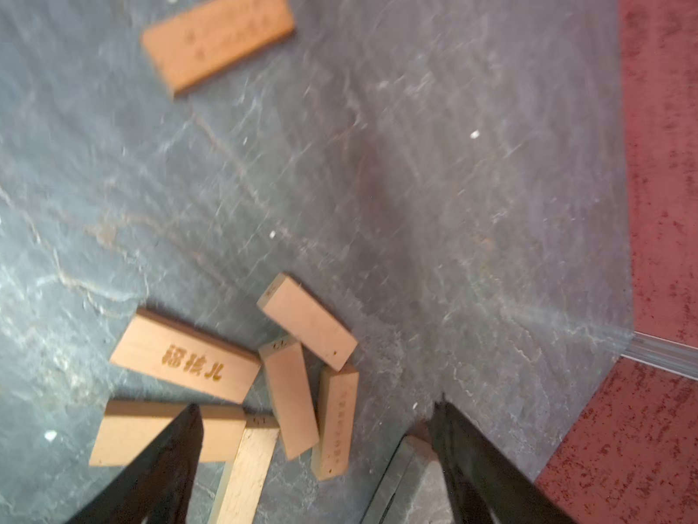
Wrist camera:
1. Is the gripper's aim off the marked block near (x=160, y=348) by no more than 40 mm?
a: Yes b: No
b
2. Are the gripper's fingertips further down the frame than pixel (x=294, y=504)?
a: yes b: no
b
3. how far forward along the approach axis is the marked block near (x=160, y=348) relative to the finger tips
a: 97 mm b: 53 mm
b
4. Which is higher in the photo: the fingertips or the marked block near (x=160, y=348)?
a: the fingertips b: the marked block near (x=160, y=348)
b
